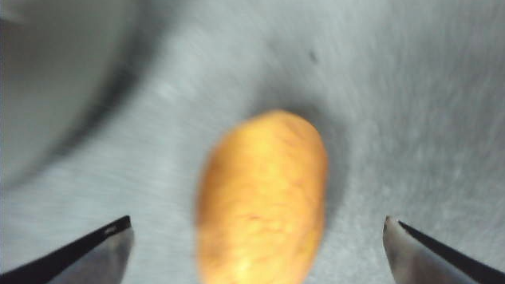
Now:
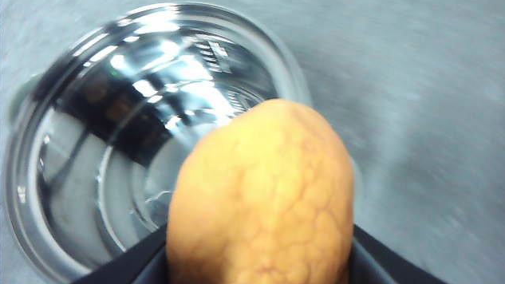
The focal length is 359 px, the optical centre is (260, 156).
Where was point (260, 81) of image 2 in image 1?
out of view
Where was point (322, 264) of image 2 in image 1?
moved
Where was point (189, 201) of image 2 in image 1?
moved
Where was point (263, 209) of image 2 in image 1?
moved
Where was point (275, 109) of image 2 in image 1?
moved
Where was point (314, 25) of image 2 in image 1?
out of view
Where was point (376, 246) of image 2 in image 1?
on the gripper
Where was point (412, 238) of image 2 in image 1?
[287, 27]
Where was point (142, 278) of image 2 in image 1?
on the gripper
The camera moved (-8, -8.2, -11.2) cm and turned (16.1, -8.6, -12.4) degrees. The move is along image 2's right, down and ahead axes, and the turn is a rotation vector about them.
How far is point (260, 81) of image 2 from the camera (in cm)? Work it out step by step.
Match in image 1: out of view, so can't triangulate
Estimated depth ~ 30.0 cm
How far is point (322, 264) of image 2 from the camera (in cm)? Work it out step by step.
Match in image 1: it moved, so can't triangulate
Estimated depth ~ 8.8 cm
